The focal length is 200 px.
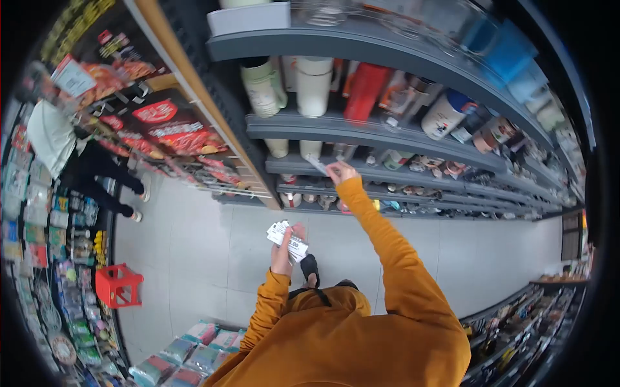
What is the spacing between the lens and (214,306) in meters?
1.384

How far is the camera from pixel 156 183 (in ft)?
5.039

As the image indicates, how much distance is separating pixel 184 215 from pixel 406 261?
1612 mm

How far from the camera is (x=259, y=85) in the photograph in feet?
1.090

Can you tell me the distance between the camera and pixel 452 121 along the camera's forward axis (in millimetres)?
337

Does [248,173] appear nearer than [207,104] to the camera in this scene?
No

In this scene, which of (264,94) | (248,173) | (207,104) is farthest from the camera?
(248,173)

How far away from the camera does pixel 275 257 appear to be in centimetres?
46.5

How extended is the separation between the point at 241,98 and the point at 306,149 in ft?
0.995

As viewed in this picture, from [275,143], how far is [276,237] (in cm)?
30.8

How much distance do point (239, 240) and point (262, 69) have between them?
4.569ft

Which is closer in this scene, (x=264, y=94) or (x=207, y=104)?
(x=207, y=104)

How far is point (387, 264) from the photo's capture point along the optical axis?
0.412m

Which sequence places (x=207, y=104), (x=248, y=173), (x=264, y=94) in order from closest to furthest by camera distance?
(x=207, y=104) < (x=264, y=94) < (x=248, y=173)

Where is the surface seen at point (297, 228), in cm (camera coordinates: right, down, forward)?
(-0.3, 8.0, 51.8)

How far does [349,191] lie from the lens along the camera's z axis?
507mm

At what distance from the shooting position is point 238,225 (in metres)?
1.502

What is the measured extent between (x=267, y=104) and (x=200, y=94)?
0.179 meters

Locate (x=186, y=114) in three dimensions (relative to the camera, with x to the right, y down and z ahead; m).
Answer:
(-0.186, -0.138, 0.267)

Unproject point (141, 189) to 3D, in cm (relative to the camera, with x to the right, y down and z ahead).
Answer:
(-151.8, -8.4, 146.1)

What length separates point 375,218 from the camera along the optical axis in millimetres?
471

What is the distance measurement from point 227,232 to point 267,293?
119.0 centimetres
